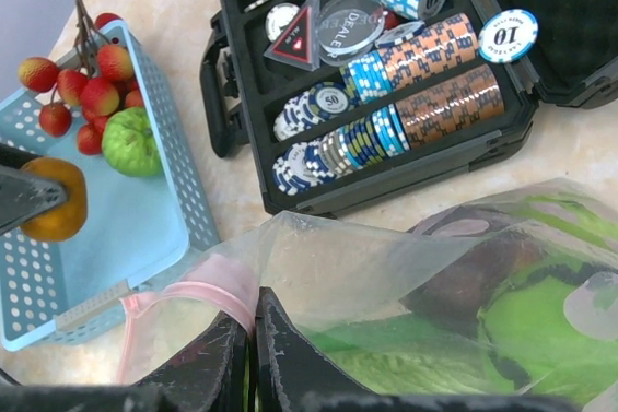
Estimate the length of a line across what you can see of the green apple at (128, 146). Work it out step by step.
Real span ≈ 6.5 cm
Edges: (118, 112), (138, 176)
Span in pixels = √((138 − 118)² + (176 − 112)²) = 67 px
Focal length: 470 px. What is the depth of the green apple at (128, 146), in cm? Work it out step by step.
Distance = focal length × real span ÷ span in pixels = 470 × 6.5 ÷ 67 = 45.6 cm
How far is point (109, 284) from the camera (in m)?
0.50
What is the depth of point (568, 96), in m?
0.31
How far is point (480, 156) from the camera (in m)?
0.35
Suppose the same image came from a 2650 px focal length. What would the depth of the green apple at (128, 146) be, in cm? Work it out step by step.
Distance = focal length × real span ÷ span in pixels = 2650 × 6.5 ÷ 67 = 257.1 cm
